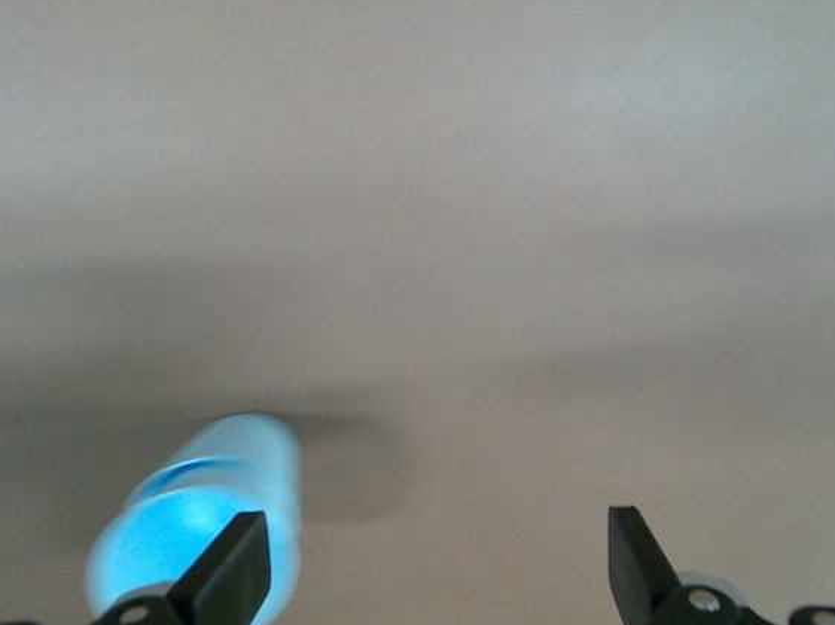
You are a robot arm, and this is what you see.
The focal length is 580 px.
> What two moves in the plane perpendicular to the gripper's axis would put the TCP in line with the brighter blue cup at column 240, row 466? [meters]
Move 0.105 meters to the left and 0.032 meters down.
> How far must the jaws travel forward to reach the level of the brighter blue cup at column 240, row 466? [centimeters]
Roughly 11.4 centimeters ahead of the tips.
